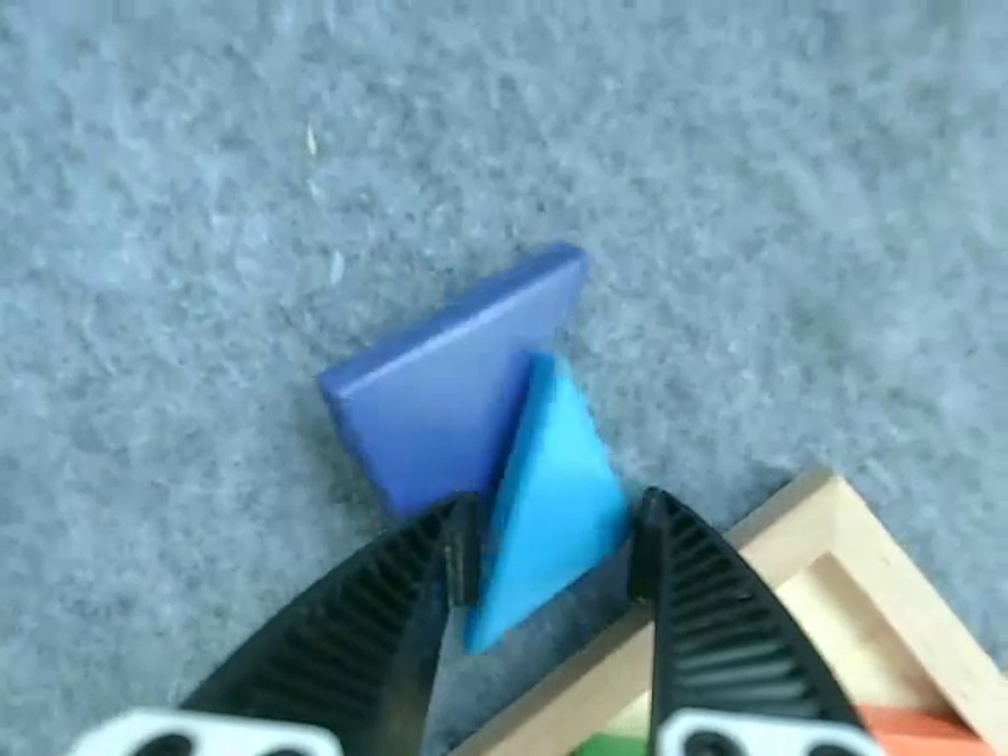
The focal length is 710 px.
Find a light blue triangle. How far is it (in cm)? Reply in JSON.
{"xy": [542, 490], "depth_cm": 11.2}
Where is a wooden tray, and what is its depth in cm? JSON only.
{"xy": [819, 503], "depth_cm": 11.5}
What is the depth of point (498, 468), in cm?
11.9
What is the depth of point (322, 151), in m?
0.118
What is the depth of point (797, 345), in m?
0.120
